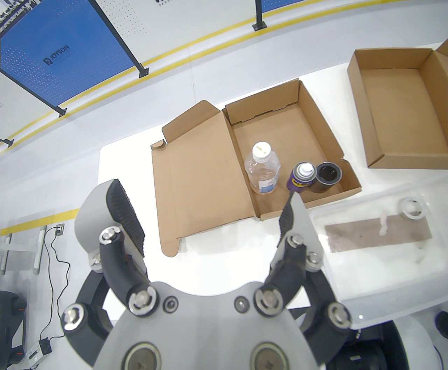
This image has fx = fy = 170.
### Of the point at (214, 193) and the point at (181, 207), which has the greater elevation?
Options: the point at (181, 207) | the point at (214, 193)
the point at (214, 193)

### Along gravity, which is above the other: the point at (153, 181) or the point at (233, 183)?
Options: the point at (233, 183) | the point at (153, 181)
the point at (233, 183)

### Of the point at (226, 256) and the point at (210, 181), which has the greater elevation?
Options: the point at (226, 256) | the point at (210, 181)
the point at (210, 181)

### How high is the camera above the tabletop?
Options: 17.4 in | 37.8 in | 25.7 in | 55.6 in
17.4 in

